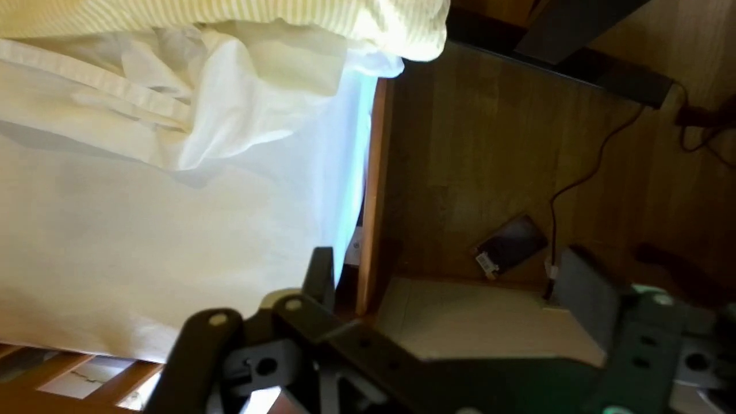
Tell me the width of the dark-covered book in the real world. Answer in centimetres.

about 11.7 cm

Order the mattress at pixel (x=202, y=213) and the pale barcode label by distance to the camera: which is closest?

the mattress

Estimate the camera's range to the rumpled white sheet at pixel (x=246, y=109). Answer in centimetres.

about 40.3 cm

The dark-covered book length? Answer in centimetres.

about 19.4 cm

Depth estimate for the wooden bed rail, please. Answer in centimetres.

about 66.4 cm

